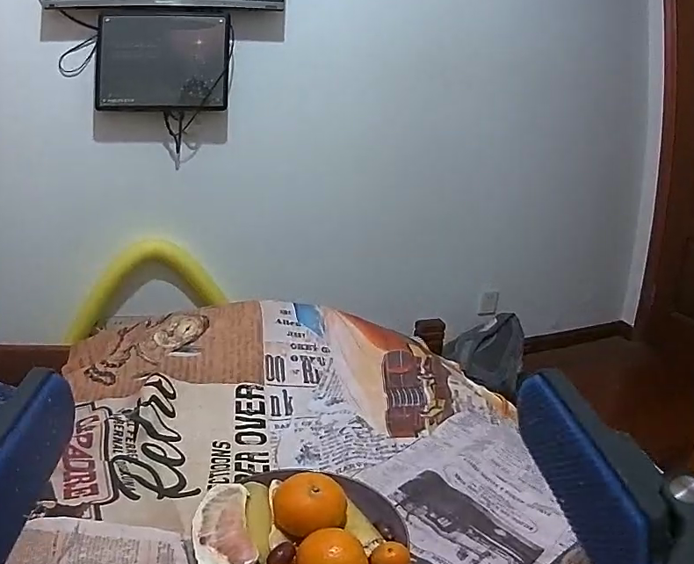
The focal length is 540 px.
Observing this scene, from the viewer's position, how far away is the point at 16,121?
1357 mm

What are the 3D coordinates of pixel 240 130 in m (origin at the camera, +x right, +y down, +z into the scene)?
(-0.327, -0.466, 1.600)

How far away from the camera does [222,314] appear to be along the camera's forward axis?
904 millimetres

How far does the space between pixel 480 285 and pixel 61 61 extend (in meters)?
1.695

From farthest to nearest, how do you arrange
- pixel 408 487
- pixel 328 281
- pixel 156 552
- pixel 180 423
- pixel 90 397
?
pixel 328 281 → pixel 90 397 → pixel 180 423 → pixel 408 487 → pixel 156 552

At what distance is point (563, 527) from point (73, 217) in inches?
60.39

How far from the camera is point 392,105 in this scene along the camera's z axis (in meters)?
1.740

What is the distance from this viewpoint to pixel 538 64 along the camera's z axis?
74.19 inches

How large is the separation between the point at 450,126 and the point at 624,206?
103.6cm

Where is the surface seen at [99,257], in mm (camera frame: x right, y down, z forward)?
(-772, -64, 1571)

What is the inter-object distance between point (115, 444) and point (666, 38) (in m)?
2.530

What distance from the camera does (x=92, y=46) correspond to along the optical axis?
4.499ft

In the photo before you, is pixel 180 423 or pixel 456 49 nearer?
pixel 180 423

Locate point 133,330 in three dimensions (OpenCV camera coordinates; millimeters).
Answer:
(-382, 94, 920)

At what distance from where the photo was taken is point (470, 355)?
1746 millimetres

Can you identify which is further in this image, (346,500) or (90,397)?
(90,397)

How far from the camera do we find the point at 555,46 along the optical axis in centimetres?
188.6

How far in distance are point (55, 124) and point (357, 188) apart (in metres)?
0.999

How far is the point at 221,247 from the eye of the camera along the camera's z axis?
1697 mm

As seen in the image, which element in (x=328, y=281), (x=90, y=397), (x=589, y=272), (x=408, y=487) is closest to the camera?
(x=408, y=487)

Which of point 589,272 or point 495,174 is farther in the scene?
point 589,272

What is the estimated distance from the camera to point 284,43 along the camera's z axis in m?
1.558

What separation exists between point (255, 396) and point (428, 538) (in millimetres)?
357
